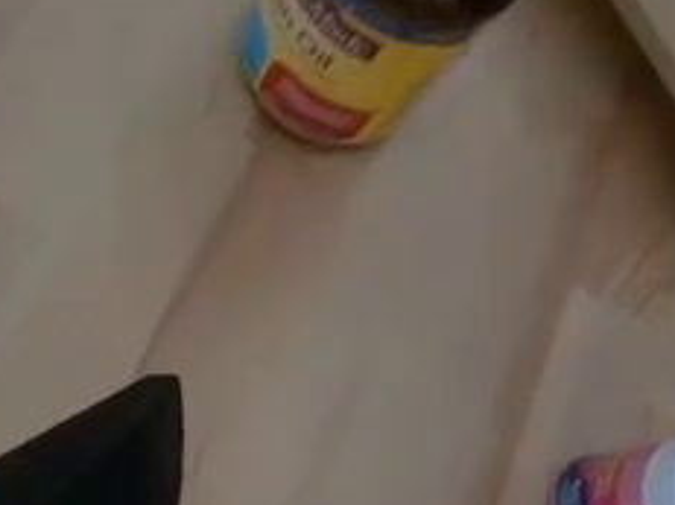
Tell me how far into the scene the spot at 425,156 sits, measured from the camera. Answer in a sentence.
The spot at 425,156 has a depth from the camera of 14.9 inches.
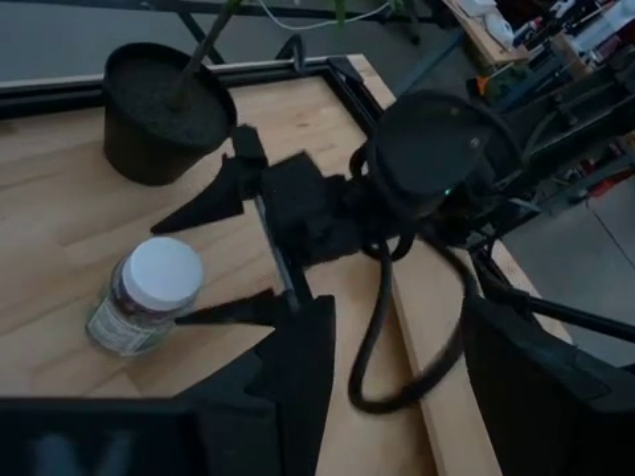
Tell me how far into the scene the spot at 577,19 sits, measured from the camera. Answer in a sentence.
The spot at 577,19 has a depth from the camera of 82.4 inches.
